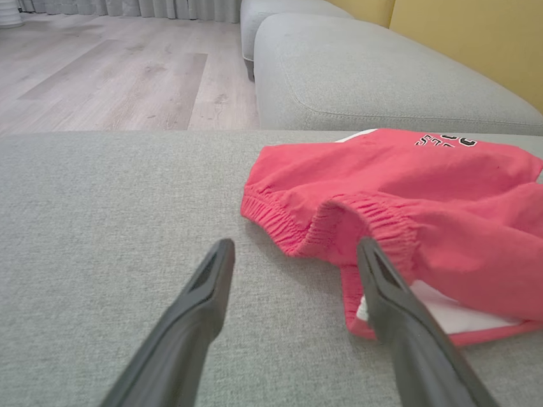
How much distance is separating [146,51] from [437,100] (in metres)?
2.009

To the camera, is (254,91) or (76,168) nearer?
(76,168)

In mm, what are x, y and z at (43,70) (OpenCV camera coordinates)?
(-1140, -667, 1640)

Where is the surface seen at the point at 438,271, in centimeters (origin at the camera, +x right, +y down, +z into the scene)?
(8.1, 3.3, 14.3)

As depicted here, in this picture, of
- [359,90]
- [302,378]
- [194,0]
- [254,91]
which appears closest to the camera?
[302,378]

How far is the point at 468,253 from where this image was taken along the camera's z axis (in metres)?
0.142

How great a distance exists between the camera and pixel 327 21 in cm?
112.4

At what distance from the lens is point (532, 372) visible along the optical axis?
0.442 feet

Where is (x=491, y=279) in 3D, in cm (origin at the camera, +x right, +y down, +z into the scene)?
(10.8, 3.7, 14.2)

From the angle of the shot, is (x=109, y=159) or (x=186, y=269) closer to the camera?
(x=186, y=269)

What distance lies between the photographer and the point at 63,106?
50.90 inches

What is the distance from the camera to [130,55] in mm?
1938

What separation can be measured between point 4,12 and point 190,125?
2236mm

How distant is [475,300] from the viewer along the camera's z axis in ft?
0.480

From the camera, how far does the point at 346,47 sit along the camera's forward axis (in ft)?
2.542

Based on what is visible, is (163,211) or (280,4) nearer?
(163,211)

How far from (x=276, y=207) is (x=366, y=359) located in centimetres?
9.5

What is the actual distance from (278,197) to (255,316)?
72mm

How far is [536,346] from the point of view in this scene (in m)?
0.145

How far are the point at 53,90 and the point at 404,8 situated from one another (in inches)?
60.64

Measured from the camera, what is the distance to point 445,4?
1.020m

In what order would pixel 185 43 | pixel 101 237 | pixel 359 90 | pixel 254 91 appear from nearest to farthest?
pixel 101 237 < pixel 359 90 < pixel 254 91 < pixel 185 43

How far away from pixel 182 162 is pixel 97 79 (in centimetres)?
158.8
